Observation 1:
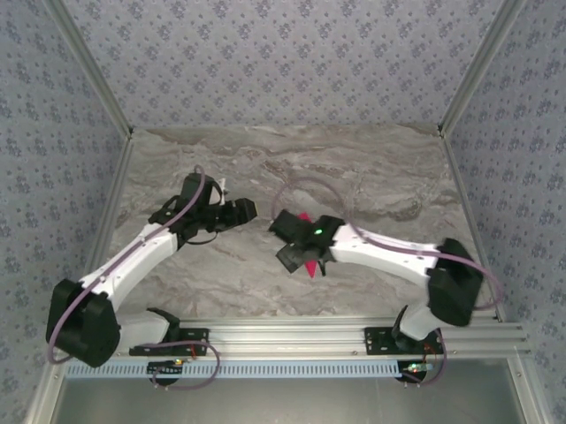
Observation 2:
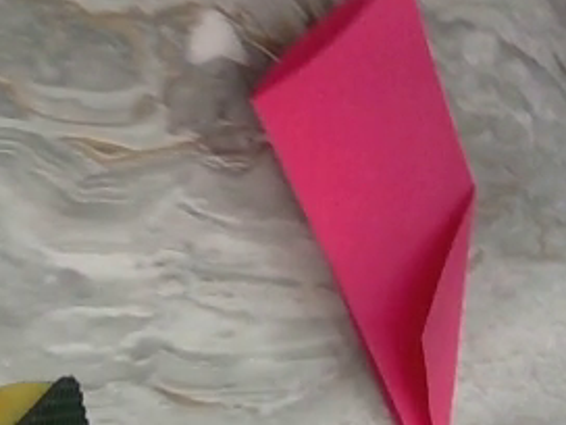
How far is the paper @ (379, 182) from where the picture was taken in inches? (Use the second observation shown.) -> Around 11.8 inches.
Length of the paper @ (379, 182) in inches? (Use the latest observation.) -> 6.6 inches.
